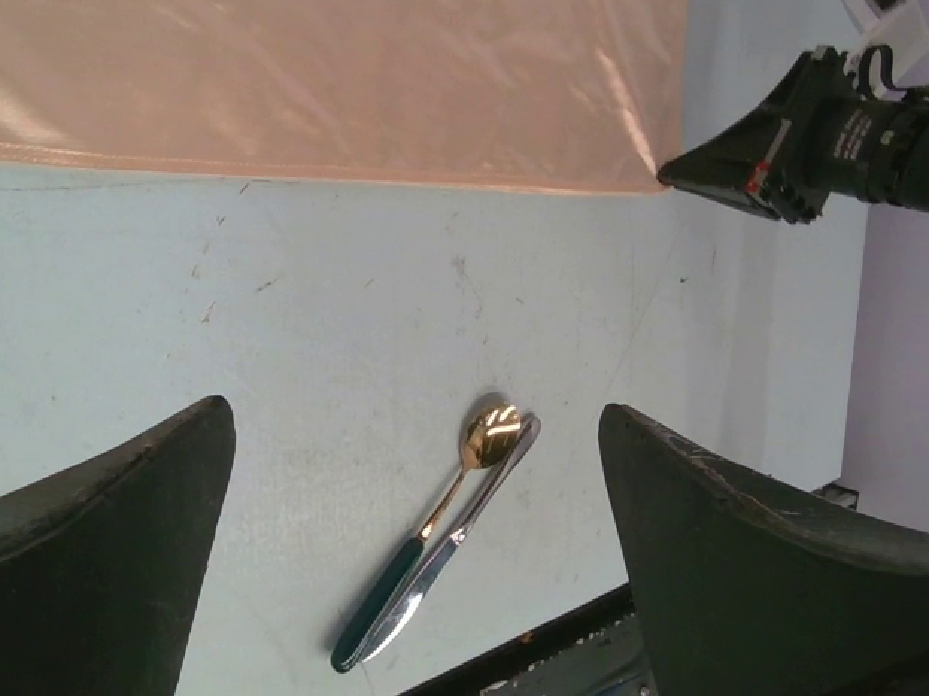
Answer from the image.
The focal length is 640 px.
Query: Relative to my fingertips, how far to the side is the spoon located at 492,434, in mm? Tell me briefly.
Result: Around 49 mm right.
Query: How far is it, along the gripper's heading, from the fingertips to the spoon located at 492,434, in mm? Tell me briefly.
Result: It's 134 mm.
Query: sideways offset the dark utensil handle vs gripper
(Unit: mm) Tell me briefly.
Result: Probably 4 mm left.
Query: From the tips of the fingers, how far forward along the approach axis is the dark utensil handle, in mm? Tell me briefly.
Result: Looks like 65 mm.
